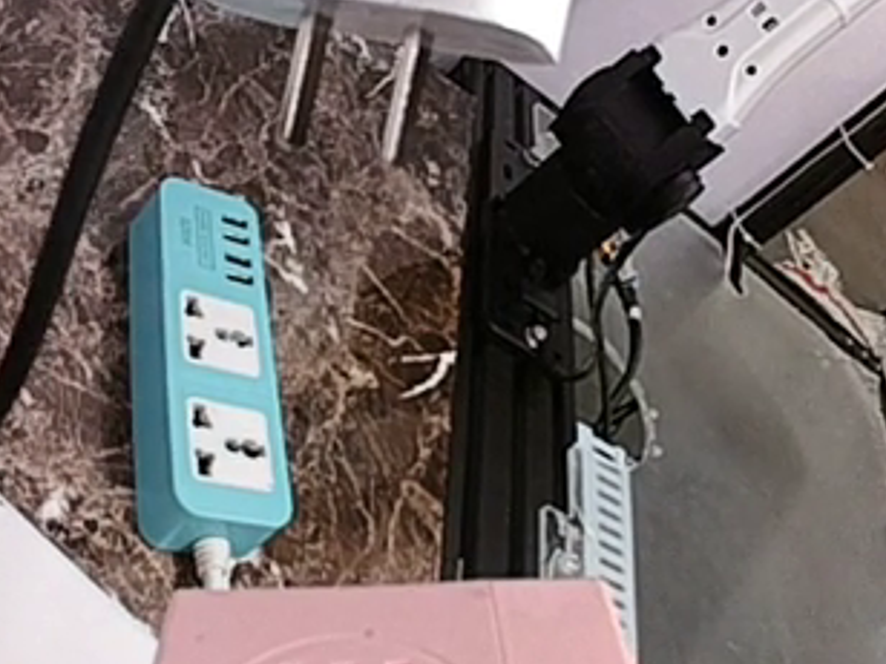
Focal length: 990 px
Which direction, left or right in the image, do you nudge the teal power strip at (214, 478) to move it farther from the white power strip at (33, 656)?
right

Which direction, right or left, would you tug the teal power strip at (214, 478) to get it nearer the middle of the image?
right

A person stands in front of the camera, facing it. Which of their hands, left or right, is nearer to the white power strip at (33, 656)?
right

